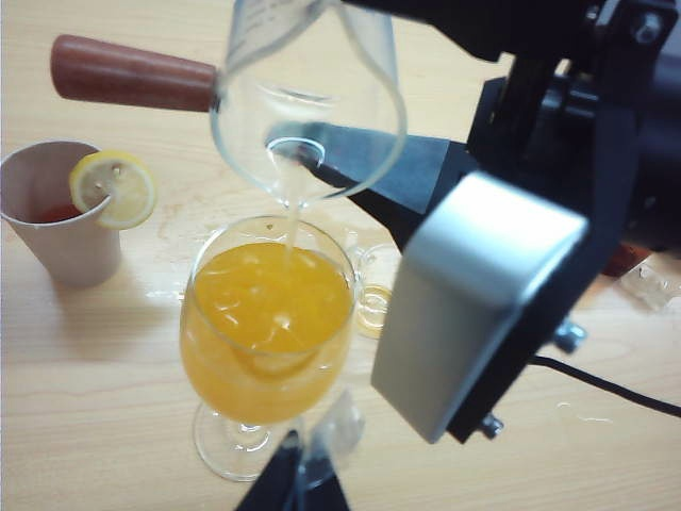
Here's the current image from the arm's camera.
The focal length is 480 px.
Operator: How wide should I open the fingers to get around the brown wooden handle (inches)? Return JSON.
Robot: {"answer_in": 0.6}
